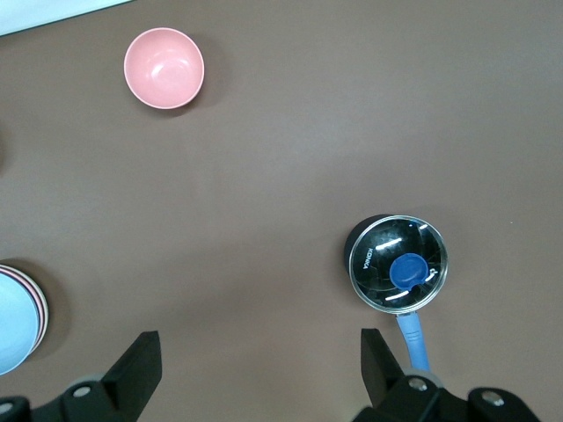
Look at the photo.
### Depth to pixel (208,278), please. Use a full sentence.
The depth of pixel (208,278) is 0.662 m.

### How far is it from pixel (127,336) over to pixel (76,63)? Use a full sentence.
The Euclidean distance from pixel (127,336) to pixel (76,63) measures 0.528 m.

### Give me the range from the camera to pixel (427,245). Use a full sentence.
The distance from the camera to pixel (427,245) is 0.562 m.

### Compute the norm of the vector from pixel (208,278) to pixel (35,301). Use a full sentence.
Going straight from pixel (208,278) to pixel (35,301) covers 0.316 m.

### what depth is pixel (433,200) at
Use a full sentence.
The depth of pixel (433,200) is 0.652 m.

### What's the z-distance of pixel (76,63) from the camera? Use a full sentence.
Looking through the camera, pixel (76,63) is about 0.620 m away.

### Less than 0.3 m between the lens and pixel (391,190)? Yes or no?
no

